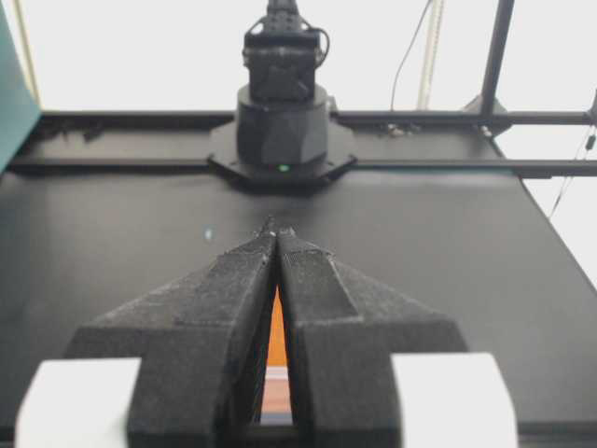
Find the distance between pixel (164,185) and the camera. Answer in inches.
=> 32.1 in
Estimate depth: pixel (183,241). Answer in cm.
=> 69.4 cm
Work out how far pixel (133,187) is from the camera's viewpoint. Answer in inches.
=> 31.8 in
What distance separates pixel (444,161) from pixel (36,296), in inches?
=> 22.7 in
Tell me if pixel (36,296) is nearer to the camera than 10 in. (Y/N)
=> N
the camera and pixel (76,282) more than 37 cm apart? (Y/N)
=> Y
